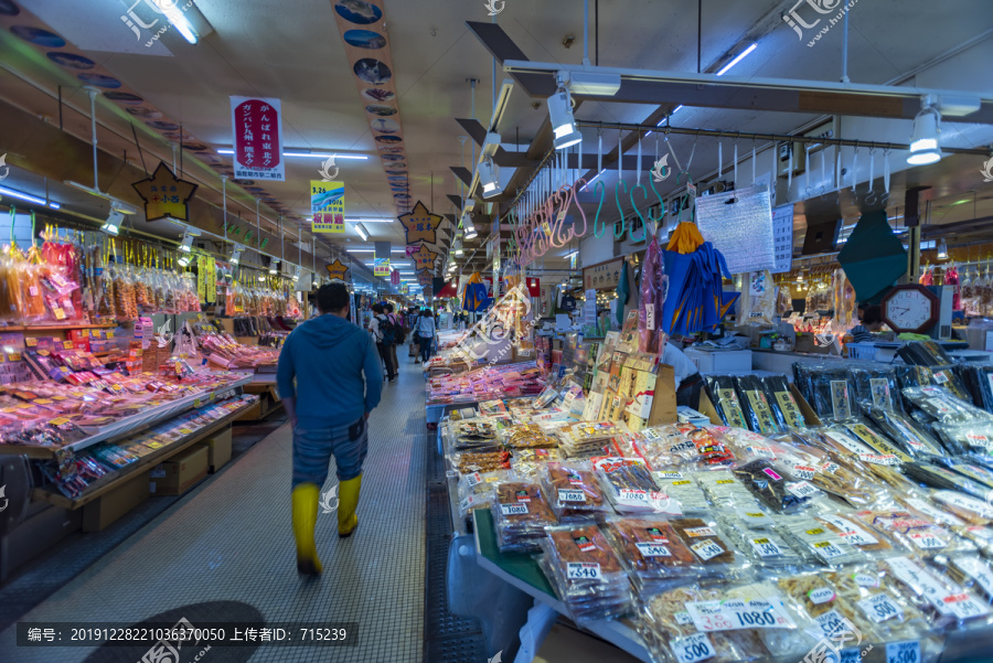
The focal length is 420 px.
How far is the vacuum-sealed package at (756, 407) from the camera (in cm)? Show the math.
Edges: (745, 375), (766, 433)
True size ≈ 36.6 cm
Size in the image = √((766 - 745)² + (433 - 375)²) = 62 px
Distance from the camera = focal length × true size / size in the image = 420 × 36.6 / 62 = 247.9 cm
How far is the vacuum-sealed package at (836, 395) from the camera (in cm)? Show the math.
Edges: (833, 363), (833, 419)
True size ≈ 33.7 cm
Size in the image = 419 - 363 = 56 px
Distance from the camera = focal length × true size / size in the image = 420 × 33.7 / 56 = 252.8 cm
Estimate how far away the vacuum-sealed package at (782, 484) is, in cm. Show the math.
Edges: (732, 469), (823, 495)
True size ≈ 39.8 cm
Size in the image = √((823 - 732)² + (495 - 469)²) = 95 px
Distance from the camera = focal length × true size / size in the image = 420 × 39.8 / 95 = 176.0 cm
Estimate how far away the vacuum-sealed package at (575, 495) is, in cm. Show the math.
Edges: (548, 462), (602, 520)
True size ≈ 32.7 cm
Size in the image = √((602 - 548)² + (520 - 462)²) = 79 px
Distance from the camera = focal length × true size / size in the image = 420 × 32.7 / 79 = 173.8 cm
